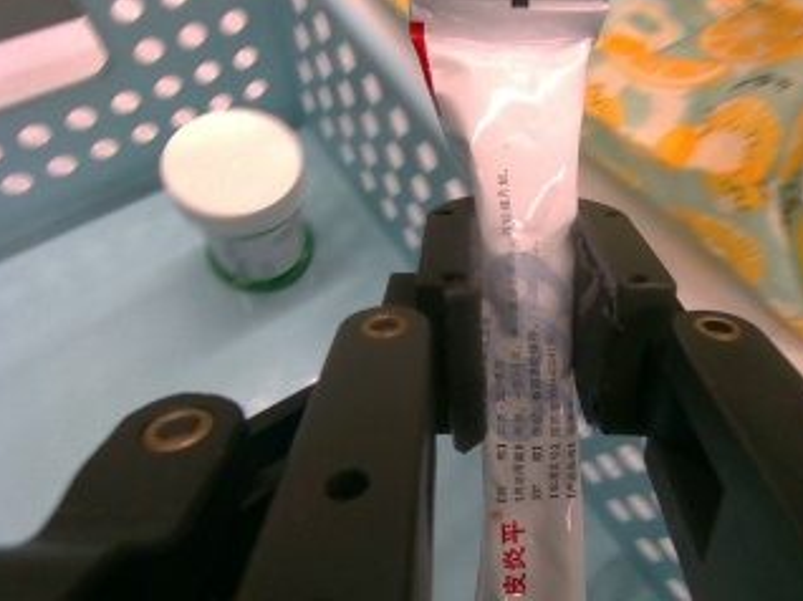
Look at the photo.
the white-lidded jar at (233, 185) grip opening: 3.6 centimeters
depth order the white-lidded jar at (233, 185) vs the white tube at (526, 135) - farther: the white-lidded jar
